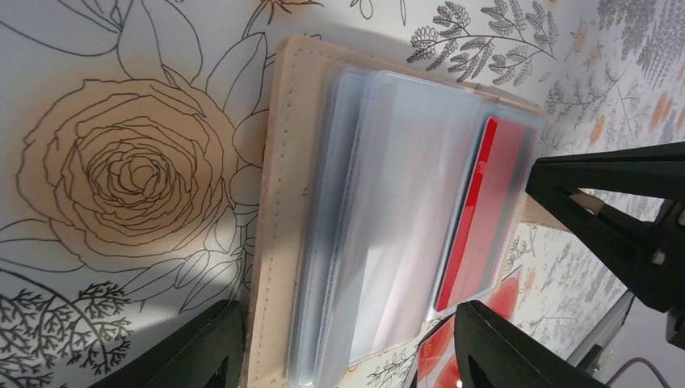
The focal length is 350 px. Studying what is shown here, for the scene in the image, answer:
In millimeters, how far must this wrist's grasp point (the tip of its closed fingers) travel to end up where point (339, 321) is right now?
23

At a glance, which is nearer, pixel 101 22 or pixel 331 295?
pixel 101 22

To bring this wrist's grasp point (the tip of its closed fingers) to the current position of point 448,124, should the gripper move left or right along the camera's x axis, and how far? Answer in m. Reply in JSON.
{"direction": "right", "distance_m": 0.034}

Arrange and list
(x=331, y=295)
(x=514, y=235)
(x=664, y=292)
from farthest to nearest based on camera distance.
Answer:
(x=514, y=235) → (x=664, y=292) → (x=331, y=295)

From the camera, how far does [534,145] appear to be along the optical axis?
0.170m

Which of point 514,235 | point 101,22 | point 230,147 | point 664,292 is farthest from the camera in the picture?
point 514,235

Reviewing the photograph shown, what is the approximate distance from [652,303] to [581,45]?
0.439 feet

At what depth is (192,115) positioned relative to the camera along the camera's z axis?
75 millimetres

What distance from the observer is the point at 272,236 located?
9.4 cm

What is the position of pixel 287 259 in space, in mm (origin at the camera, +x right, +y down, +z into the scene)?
(-16, 19, 99)

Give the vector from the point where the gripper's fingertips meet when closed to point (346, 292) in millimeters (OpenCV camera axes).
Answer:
(-1, -2, 18)

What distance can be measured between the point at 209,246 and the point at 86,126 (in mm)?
37

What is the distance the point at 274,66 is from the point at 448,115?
0.061 m

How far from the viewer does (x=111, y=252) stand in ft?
0.239

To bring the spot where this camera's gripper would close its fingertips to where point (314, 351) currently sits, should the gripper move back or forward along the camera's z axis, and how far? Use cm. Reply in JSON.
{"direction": "forward", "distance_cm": 2.2}

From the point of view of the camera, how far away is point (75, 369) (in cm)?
7.5

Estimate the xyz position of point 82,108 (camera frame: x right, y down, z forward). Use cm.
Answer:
(-4.7, -1.5, 6.3)

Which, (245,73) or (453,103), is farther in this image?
(453,103)

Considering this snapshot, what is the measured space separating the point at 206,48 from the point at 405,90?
54 mm

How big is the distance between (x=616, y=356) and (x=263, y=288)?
0.920 m

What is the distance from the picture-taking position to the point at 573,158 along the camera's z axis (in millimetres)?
172

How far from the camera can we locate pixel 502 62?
0.476ft

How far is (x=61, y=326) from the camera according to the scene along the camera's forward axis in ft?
0.234

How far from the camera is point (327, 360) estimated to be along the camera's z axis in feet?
0.396

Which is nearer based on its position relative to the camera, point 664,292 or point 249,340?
point 249,340

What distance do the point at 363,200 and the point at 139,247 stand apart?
0.058m

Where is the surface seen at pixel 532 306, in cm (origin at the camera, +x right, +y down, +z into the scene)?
(15.3, 9.2, 28.1)
